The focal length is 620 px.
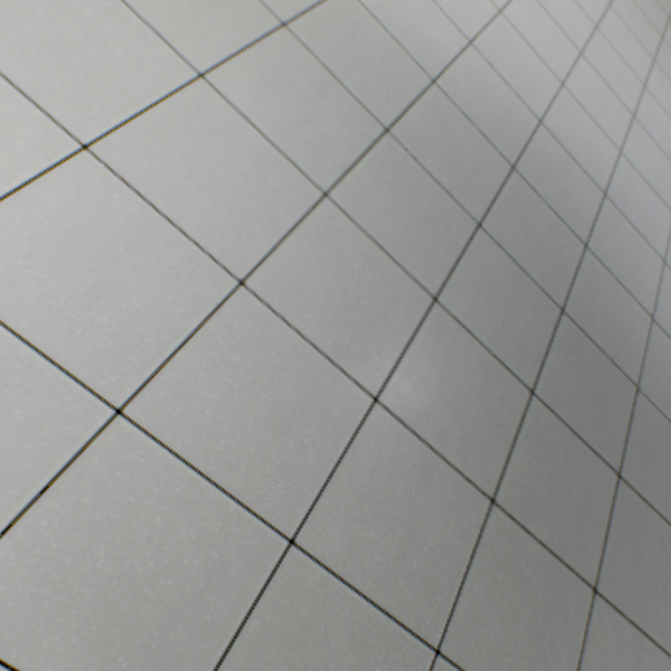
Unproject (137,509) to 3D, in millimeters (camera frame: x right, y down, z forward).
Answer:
(-417, 382, 1350)

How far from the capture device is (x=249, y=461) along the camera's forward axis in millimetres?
1523

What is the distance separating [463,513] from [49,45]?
170 centimetres

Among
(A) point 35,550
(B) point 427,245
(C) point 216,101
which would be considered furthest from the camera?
(B) point 427,245

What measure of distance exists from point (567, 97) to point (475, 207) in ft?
4.53

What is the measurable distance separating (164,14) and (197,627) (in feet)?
5.79

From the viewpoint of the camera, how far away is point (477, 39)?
3.07 metres

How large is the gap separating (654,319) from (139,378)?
2.45 metres

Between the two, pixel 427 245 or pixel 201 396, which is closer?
pixel 201 396

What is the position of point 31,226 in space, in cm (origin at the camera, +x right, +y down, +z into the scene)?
(-68, -24, 152)

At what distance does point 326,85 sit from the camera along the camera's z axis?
2.31m

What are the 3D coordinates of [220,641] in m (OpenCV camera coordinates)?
(-0.24, 0.66, 1.31)

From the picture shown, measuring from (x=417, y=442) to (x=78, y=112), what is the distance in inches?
49.8

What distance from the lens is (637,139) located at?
366 centimetres

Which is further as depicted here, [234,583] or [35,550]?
[234,583]

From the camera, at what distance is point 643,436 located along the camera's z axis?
7.95 feet

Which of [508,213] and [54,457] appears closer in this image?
[54,457]

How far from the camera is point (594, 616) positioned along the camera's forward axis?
1867 mm

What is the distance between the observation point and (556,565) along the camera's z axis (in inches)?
73.9

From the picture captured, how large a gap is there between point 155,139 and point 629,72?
3.51m

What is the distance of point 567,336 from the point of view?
2.44 m

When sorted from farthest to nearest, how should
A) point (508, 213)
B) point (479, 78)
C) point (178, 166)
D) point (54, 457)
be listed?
1. point (479, 78)
2. point (508, 213)
3. point (178, 166)
4. point (54, 457)

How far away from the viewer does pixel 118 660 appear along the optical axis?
1.21 metres
